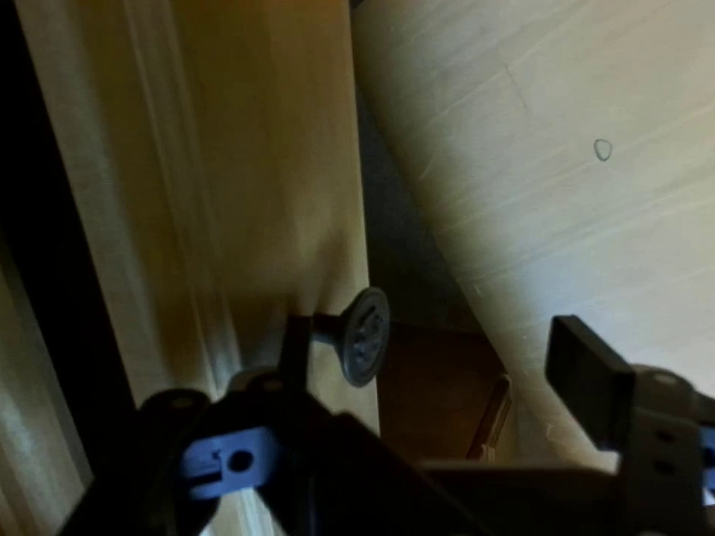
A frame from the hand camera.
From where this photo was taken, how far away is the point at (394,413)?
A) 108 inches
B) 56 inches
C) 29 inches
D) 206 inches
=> C
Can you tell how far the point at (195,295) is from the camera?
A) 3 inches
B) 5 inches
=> B
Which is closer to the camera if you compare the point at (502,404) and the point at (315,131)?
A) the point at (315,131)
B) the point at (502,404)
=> A
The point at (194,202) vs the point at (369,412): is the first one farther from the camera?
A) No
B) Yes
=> A
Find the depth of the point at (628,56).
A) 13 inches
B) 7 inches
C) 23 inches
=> A
